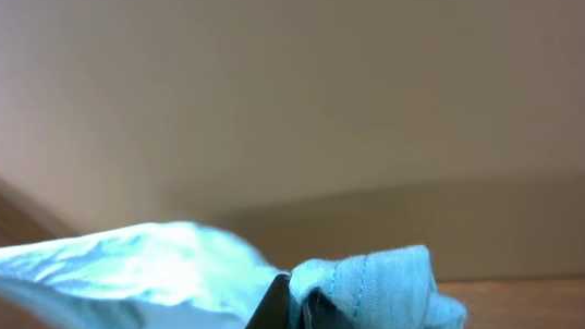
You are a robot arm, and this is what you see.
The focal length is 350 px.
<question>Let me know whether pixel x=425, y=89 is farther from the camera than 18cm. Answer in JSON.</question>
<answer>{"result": true}</answer>
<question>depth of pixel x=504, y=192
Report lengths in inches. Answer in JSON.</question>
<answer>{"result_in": 16.3}</answer>
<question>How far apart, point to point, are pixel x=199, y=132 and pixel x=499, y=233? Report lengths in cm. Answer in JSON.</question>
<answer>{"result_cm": 43.6}</answer>
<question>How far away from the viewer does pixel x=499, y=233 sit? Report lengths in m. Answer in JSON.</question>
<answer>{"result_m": 0.470}</answer>
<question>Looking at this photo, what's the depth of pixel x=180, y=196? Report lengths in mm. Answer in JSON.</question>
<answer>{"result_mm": 652}</answer>
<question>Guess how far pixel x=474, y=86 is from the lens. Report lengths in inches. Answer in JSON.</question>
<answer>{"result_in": 13.1}</answer>
